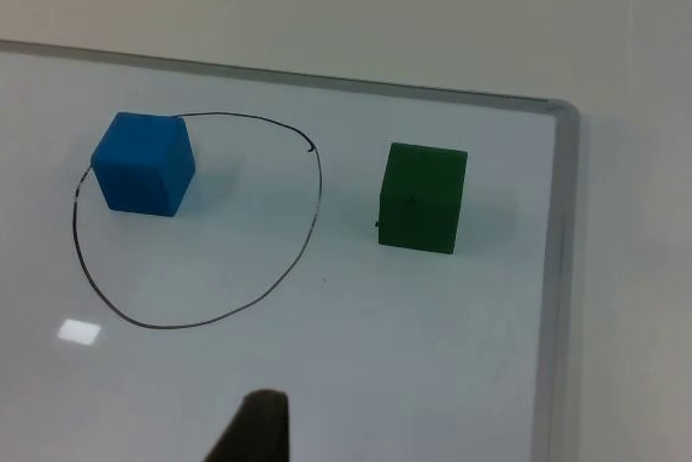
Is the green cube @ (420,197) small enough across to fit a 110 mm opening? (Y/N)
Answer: Y.
